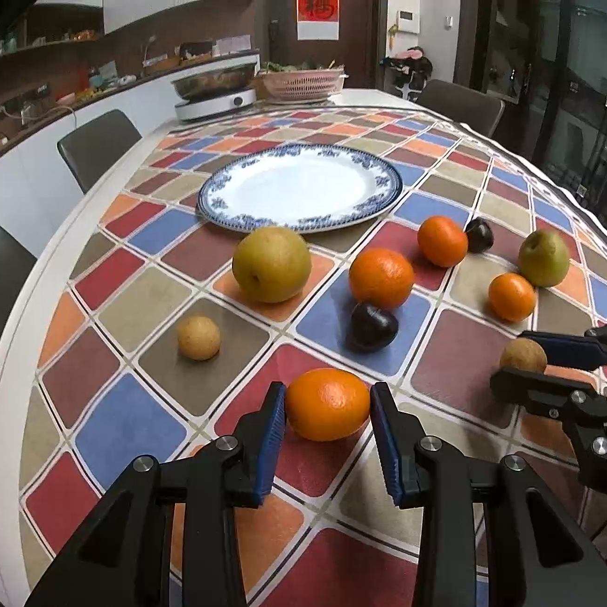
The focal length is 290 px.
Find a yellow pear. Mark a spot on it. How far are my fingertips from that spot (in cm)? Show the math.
Where the fingertips would meet: pixel (328, 392), depth ≈ 13.1 cm
Yellow pear: pixel (271, 264), depth ≈ 15.6 cm
Ahead = object depth - fingertip depth = 15.6 - 13.1 = 2.5 cm
Right of the fingertips ≈ -3.2 cm
Down from the fingertips ≈ -6.4 cm
Distance = sqrt(ahead^2 + right^2 + down^2) = sqrt(2.5^2 + (-3.2)^2 + (-6.4)^2) = 7.6 cm
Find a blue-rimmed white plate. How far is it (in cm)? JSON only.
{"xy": [301, 187], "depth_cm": 28.4}
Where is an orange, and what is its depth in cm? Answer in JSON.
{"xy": [328, 404], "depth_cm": 10.6}
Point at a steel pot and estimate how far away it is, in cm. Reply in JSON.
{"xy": [215, 91], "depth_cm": 55.8}
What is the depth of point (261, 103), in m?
0.695
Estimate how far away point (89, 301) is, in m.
0.192
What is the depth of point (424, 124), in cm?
52.4
